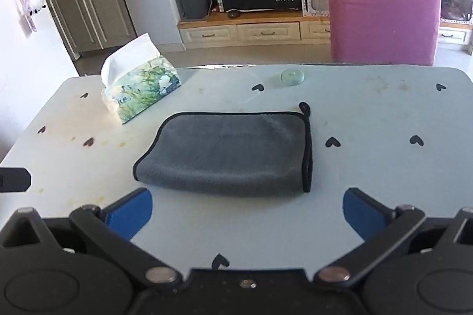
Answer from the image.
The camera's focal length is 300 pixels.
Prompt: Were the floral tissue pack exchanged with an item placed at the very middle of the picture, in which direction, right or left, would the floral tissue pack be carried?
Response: right

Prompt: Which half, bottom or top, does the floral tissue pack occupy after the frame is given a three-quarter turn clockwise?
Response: bottom

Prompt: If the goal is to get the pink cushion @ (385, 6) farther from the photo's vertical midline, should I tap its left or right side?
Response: left

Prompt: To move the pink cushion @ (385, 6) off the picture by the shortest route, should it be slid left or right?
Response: right

